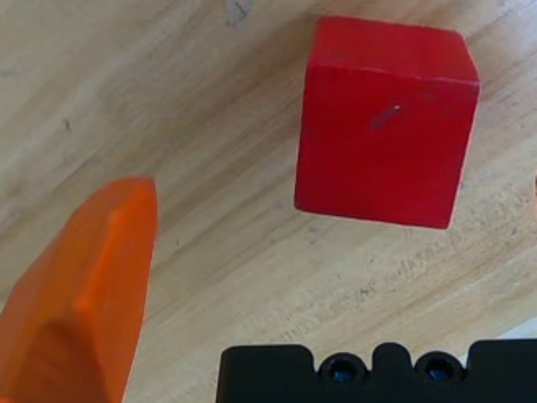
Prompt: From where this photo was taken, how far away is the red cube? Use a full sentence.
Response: The z-distance from the camera to the red cube is 0.146 meters.

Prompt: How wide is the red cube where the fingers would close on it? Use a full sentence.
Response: The red cube measures 0.039 meters across.

